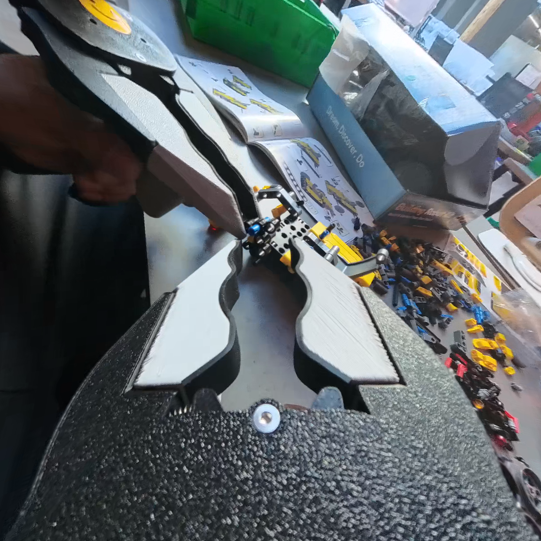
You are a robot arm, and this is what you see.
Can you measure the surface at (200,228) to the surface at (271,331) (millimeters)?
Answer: 105 millimeters
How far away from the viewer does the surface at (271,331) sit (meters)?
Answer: 0.184 meters
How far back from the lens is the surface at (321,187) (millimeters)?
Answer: 321 millimeters
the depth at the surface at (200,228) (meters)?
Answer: 0.205 meters
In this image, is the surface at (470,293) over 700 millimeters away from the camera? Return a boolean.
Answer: false
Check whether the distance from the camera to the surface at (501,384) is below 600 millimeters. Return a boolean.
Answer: true
